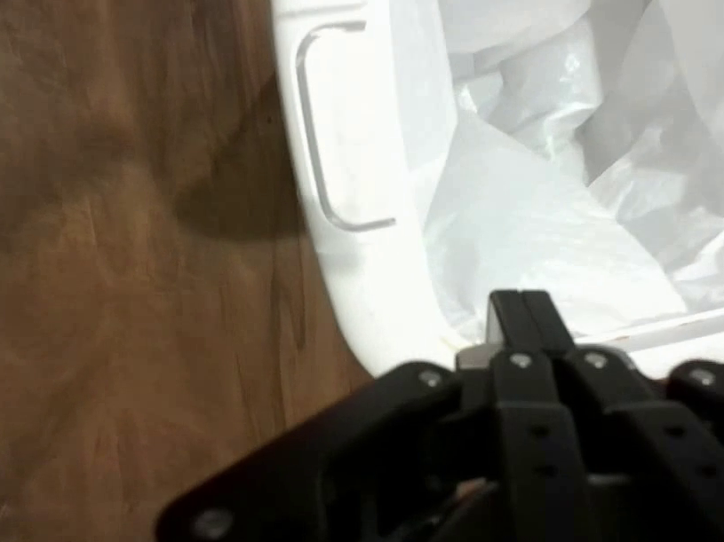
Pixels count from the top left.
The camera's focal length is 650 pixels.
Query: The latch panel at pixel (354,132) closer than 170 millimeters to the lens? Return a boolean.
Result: False
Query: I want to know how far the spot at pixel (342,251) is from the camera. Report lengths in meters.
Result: ~0.307 meters
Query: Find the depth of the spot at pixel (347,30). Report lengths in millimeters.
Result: ~278 millimeters
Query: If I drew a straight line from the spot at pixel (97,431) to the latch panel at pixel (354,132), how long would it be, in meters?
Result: ~0.776 meters
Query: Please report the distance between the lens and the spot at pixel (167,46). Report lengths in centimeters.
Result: ~81.5 centimeters
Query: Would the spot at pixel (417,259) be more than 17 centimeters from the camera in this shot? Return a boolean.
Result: True
